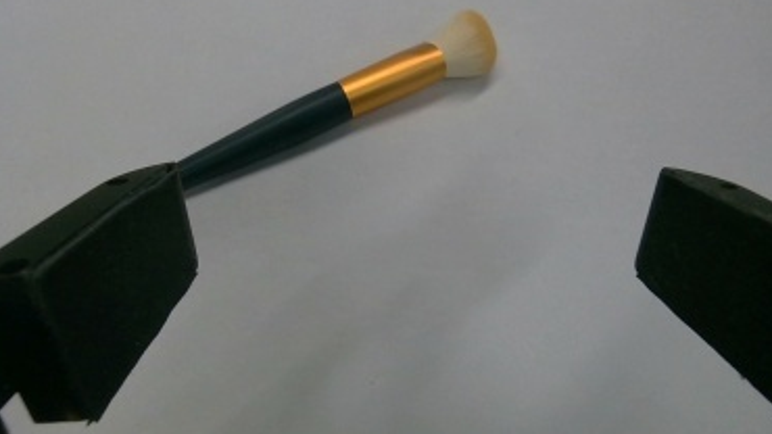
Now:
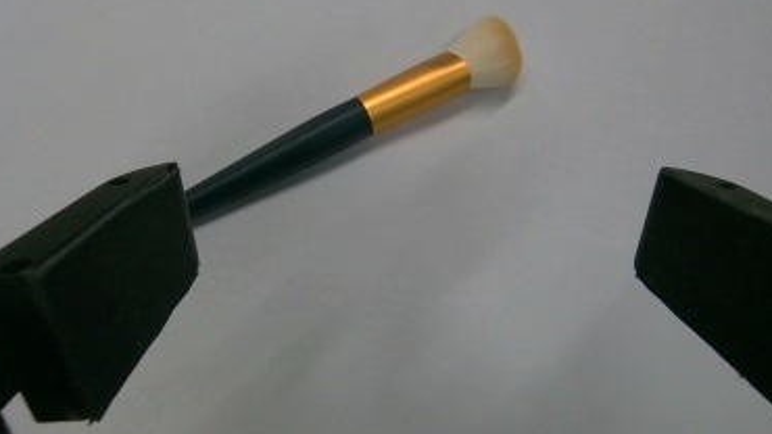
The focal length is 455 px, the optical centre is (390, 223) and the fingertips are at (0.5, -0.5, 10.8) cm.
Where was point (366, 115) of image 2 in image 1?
[345, 99]
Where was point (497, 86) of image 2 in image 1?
[473, 75]
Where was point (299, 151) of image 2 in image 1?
[280, 131]
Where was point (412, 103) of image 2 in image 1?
[388, 88]
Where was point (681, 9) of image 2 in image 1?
[658, 8]
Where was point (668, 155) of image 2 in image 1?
[647, 143]
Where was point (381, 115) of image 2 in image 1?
[359, 98]
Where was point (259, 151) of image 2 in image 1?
[242, 130]
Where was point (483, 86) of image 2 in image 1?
[459, 74]
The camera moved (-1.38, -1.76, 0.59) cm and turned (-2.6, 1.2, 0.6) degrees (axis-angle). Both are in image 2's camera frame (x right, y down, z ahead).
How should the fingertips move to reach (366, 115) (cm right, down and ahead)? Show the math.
Match in image 1: (345, 99)
Lens distortion: small
Corrected for the turn = (345, 99) rotated by (2.6, -1.2, -0.6) degrees = (333, 77)
Parallax in y = 77 - 115 = -38 px
Pixels from centre = 77 - 223 = -146 px
Depth = (focal length * move down - pixels from centre * move ahead) / parallax = (455 * (-1.76) - (-146) * 0.59) / (-38) = (-800.8 - (-86.14)) / (-38) = -714.66 / (-38) = 18.8 cm
Right of the camera = (x - centre x) * depth / focal length = (366 - 390) * 18.8 / 455 = -1.0 cm
Down from the camera = (y - centre y) * depth / focal length = (115 - 223) * 18.8 / 455 = -4.5 cm
Offset = (right, down, depth) - fingertips = (-1.0, -4.5, 18.8) - (0.5, -0.5, 10.8) = (-1.5, -4.0, 8.0) cm
If I closed now, would that point be between the fingertips? no
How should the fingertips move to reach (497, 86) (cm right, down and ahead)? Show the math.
Match in image 1: (473, 75)
Lens distortion: small
Corrected for the turn = (473, 75) rotated by (2.6, -1.2, -0.6) degrees = (463, 52)
Parallax in x = 463 - 497 = -34 px
Pixels from centre = 463 - 390 = 73 px
Depth = (focal length * move right - pixels from centre * move ahead) / parallax = (455 * (-1.38) - 73 * 0.59) / (-34) = (-627.9 - 43.07) / (-34) = -670.97 / (-34) = 19.7 cm
Right of the camera = (x - centre x) * depth / focal length = (497 - 390) * 19.7 / 455 = 4.6 cm
Down from the camera = (y - centre y) * depth / focal length = (86 - 223) * 19.7 / 455 = -5.9 cm
Offset = (right, down, depth) - fingertips = (4.6, -5.9, 19.7) - (0.5, -0.5, 10.8) = (4.1, -5.4, 8.9) cm
If I closed now, would that point be between the fingertips? no
